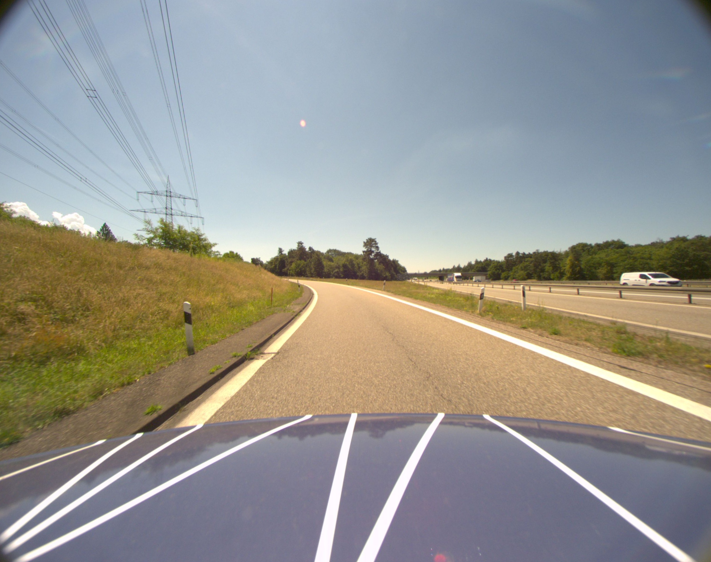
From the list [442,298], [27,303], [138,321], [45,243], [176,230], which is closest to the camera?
[27,303]

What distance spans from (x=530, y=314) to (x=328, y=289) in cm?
2647

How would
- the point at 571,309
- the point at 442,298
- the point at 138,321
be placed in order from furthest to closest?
the point at 442,298 → the point at 571,309 → the point at 138,321

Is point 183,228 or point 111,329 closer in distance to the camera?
point 111,329

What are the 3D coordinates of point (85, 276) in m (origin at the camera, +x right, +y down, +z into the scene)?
(-8.34, -0.13, 7.90)

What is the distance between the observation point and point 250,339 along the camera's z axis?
23.1 ft

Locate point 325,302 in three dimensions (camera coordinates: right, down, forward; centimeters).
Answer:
(-218, 152, 1837)

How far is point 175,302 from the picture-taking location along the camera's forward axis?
9.60 m

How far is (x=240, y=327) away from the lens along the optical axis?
8477 millimetres

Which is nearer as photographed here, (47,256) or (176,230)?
(47,256)

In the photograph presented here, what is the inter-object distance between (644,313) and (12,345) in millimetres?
17909

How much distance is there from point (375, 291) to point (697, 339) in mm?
21012

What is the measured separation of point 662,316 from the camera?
938cm

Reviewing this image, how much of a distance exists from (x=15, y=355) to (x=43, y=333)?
134 cm

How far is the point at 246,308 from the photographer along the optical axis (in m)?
11.4

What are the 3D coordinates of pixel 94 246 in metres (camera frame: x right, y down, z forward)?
(-10.39, -1.37, 10.19)

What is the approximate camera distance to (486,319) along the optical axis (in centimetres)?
908

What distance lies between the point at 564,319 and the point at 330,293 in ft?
64.3

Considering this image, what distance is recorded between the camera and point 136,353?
218 inches

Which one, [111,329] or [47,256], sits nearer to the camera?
[111,329]

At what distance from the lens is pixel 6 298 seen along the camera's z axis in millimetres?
5296

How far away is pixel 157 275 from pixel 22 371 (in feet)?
28.5

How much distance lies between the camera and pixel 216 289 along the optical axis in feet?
46.5
